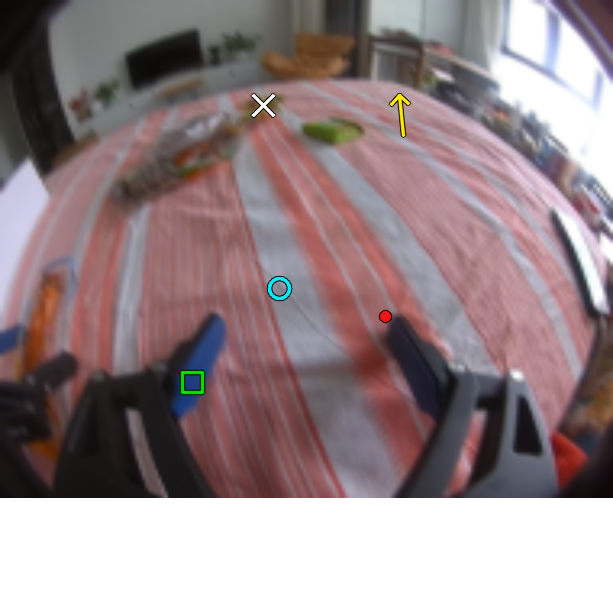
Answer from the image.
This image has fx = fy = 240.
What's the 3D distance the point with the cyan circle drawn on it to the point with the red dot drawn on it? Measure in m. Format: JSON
{"result_m": 0.061}
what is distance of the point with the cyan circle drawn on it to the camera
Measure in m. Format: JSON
{"result_m": 0.131}
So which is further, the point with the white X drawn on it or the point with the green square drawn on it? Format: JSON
{"result": "point with the white X drawn on it"}
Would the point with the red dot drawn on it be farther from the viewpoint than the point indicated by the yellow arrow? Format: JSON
{"result": false}
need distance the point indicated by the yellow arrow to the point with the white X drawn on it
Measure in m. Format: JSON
{"result_m": 0.330}
